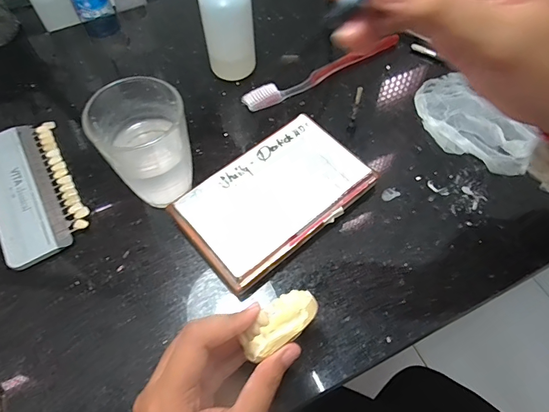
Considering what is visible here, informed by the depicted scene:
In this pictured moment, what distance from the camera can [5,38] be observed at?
1.578 ft

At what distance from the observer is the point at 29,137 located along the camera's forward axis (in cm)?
37.3

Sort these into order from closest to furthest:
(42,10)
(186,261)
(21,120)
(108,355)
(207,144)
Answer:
(108,355)
(186,261)
(207,144)
(42,10)
(21,120)

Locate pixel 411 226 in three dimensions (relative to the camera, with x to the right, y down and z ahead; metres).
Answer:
(0.114, 0.017, 0.331)

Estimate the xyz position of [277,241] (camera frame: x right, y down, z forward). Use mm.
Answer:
(3, 27, 307)

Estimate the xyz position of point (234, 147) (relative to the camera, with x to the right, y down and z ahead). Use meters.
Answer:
(-0.038, -0.055, 0.376)

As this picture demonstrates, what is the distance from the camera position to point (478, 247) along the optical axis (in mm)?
320

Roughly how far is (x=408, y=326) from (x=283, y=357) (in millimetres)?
109

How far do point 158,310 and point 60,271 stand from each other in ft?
0.284

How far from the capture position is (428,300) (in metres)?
0.301

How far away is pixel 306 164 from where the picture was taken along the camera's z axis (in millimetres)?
339

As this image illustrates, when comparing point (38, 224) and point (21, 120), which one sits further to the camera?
point (21, 120)

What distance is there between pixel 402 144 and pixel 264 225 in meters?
0.159

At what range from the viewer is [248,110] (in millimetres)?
394

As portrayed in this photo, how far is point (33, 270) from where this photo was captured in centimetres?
31.3

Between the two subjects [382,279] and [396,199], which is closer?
[382,279]

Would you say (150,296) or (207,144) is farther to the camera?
(207,144)

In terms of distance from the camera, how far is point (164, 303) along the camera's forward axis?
0.301m

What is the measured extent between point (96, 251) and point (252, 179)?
0.455 feet

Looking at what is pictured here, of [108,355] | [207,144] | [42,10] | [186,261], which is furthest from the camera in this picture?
[42,10]

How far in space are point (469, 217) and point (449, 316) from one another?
8.9cm

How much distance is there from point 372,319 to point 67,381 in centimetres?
21.9

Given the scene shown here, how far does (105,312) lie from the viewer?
29.9cm
